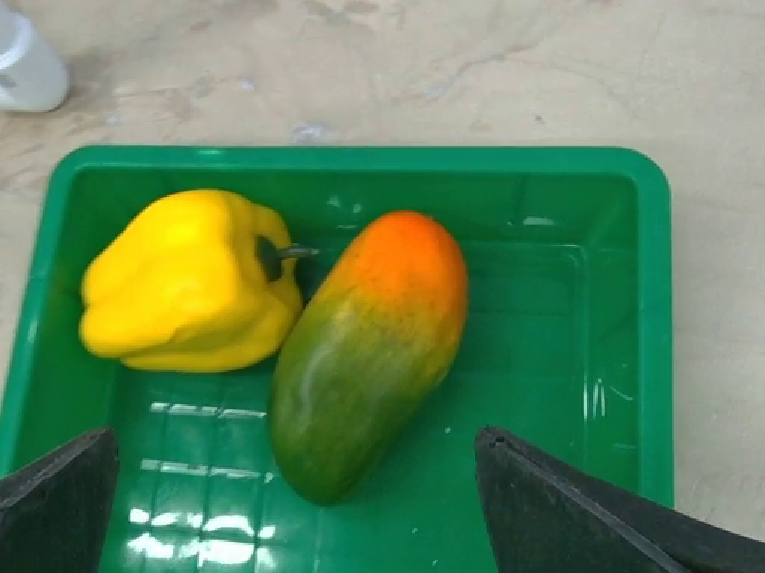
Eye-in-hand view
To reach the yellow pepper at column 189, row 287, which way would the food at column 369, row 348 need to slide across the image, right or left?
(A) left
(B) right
A
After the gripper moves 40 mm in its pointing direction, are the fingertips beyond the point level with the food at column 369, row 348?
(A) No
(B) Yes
A
